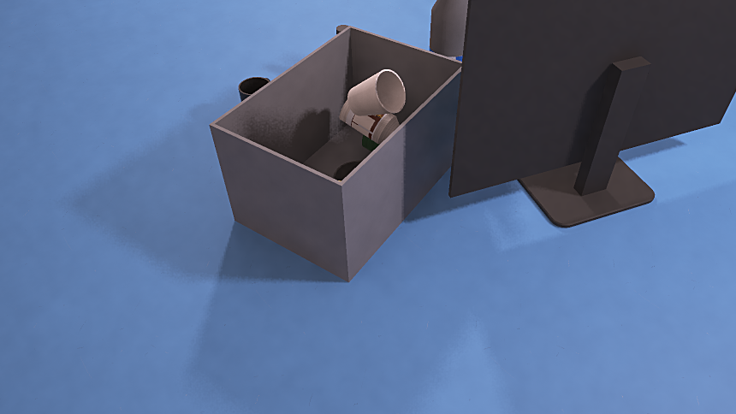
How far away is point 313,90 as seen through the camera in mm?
1115

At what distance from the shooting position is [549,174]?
1133 mm

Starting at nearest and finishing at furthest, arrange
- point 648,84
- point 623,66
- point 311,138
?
point 623,66
point 648,84
point 311,138

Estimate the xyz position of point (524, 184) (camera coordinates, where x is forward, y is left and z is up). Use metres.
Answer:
(1.117, -0.300, 0.044)

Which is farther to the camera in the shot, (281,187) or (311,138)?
(311,138)

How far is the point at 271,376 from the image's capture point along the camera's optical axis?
854 mm

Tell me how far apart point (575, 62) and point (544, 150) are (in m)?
0.168

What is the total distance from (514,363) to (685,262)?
0.373 meters

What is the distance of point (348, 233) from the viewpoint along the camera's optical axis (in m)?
0.897

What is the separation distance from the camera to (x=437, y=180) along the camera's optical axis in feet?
3.742

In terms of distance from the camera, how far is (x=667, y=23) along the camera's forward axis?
2.954 ft

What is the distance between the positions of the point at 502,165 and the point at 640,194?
30.0 cm

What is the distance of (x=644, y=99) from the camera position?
3.297 feet

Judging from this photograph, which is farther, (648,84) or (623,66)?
(648,84)

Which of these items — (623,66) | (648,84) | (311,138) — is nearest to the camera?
(623,66)

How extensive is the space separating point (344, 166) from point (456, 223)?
24.4 cm

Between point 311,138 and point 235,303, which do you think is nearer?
point 235,303

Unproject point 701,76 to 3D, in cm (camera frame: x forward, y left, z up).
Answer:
(101.5, -58.4, 22.9)

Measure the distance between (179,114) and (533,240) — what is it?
2.690 ft

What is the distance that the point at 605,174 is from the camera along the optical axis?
3.501ft

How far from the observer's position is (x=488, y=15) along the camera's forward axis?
0.776 metres

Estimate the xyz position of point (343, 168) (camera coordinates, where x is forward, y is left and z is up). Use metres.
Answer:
(1.132, 0.047, 0.074)

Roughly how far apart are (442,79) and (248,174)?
40.3cm
